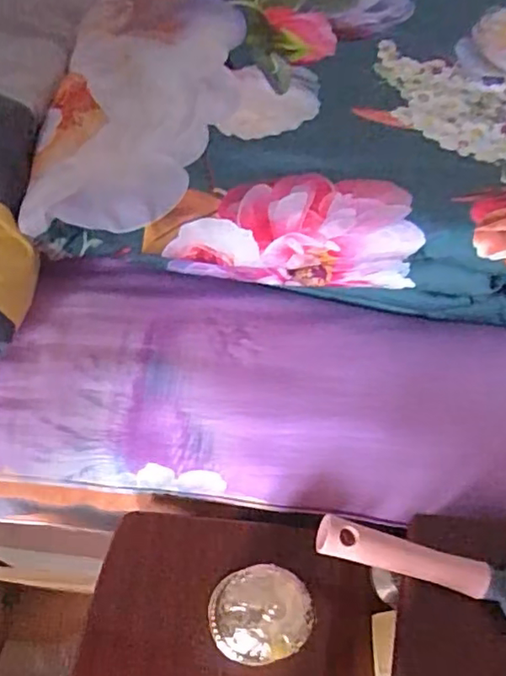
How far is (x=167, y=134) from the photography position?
490 mm

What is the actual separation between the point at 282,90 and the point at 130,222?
170 millimetres

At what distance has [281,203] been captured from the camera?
1.563 ft

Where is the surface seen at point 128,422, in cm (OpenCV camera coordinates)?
(-10.5, 7.2, 46.5)

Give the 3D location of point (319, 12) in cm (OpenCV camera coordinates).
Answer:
(4.9, -27.4, 56.2)

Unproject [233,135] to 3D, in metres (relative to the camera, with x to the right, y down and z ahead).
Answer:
(-0.021, -0.158, 0.499)

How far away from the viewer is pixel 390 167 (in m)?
0.493

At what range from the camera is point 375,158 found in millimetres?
497

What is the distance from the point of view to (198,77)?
0.506 m

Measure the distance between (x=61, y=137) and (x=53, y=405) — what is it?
0.220 m

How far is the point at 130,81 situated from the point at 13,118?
0.102 m

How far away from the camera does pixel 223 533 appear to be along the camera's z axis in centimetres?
45.7

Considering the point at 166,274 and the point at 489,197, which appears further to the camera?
the point at 166,274

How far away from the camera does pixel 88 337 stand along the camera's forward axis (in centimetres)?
50.0

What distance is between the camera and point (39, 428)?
457 millimetres

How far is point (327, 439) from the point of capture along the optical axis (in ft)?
1.539

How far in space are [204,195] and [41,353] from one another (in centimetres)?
18.9

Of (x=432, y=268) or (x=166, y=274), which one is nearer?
(x=432, y=268)

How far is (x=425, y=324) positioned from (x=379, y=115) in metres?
0.178

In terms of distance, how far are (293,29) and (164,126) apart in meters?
0.146

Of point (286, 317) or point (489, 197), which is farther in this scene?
point (286, 317)
